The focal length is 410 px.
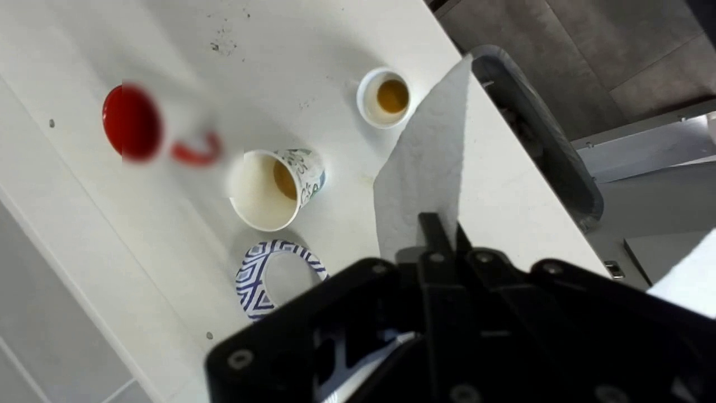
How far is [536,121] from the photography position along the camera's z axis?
750 mm

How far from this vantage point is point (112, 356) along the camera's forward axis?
1.915 ft

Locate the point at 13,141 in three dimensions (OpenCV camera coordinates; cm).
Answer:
(-52.5, -9.3, 62.1)

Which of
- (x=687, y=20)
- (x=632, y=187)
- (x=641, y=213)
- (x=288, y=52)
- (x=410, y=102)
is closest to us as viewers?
(x=410, y=102)

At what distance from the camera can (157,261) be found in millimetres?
663

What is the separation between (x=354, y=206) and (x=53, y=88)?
50.5 cm

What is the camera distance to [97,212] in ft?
2.19

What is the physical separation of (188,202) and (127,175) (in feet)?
0.37

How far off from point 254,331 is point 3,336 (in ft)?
1.95

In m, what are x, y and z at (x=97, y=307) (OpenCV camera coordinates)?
(-0.382, 0.150, 0.594)

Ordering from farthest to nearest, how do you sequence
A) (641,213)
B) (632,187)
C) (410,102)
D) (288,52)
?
(632,187)
(641,213)
(288,52)
(410,102)

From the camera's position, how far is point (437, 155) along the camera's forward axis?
17.1 cm

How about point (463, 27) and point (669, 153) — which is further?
point (463, 27)

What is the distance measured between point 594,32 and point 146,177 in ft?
3.82

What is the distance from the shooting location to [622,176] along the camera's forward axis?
111.2 cm

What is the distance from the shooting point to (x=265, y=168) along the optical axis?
0.49 m

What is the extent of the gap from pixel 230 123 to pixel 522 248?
405 millimetres

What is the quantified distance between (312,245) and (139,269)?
1.049 feet

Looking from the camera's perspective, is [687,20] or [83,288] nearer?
[83,288]

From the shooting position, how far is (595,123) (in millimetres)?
1185

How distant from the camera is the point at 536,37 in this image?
3.841 feet

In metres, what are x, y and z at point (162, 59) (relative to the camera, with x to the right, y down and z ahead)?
(-0.269, -0.195, 0.556)

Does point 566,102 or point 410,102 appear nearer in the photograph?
point 410,102
